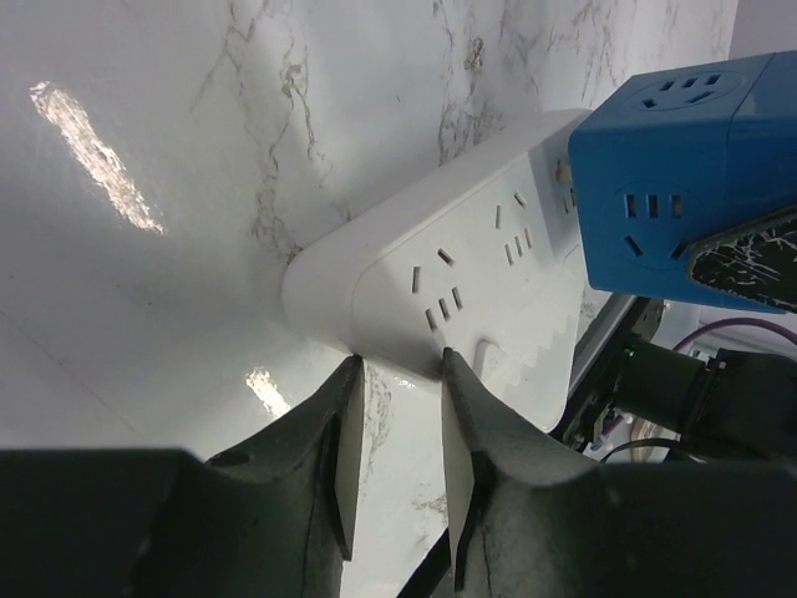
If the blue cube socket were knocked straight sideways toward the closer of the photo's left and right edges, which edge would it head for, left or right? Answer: Right
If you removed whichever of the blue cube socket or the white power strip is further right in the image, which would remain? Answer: The white power strip
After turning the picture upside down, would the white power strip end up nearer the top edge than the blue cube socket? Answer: Yes
